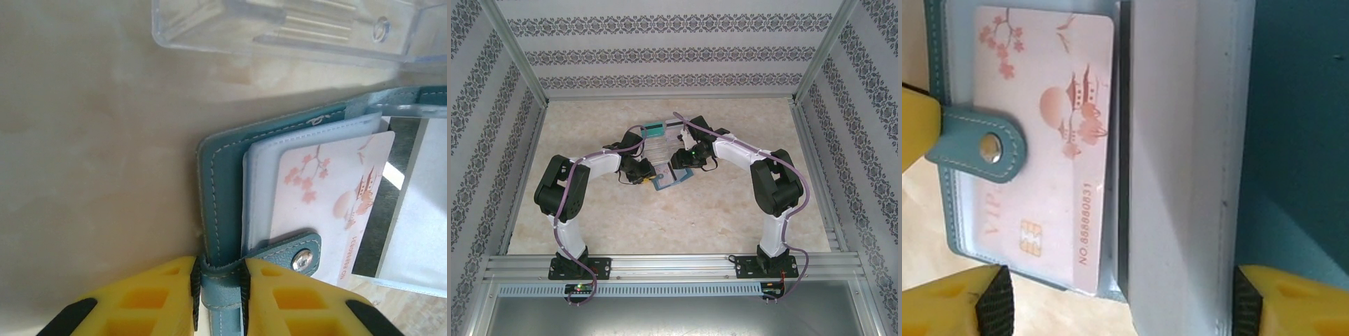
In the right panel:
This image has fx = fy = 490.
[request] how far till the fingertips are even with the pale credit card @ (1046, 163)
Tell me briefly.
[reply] Around 6.2 centimetres to go.
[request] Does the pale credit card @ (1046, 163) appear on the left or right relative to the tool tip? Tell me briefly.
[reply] Left.
